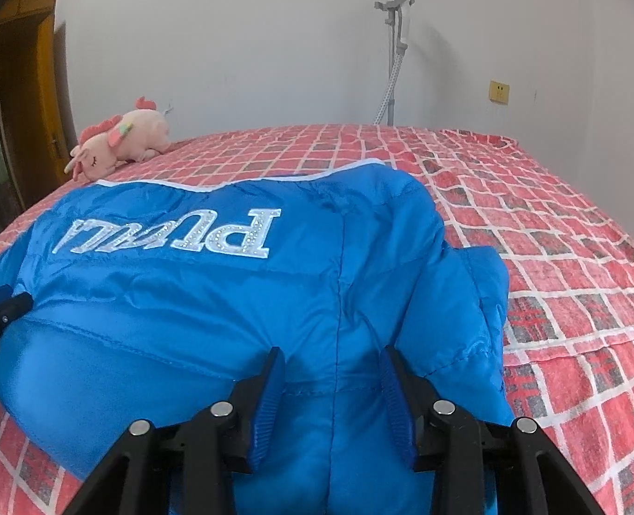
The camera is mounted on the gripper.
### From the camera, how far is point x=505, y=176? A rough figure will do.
16 in

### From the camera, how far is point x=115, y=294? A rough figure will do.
5 in

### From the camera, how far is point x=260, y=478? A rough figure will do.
3 in

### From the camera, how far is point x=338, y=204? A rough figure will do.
8 in

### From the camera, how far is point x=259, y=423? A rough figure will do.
3 in

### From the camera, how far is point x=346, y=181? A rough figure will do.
8 in

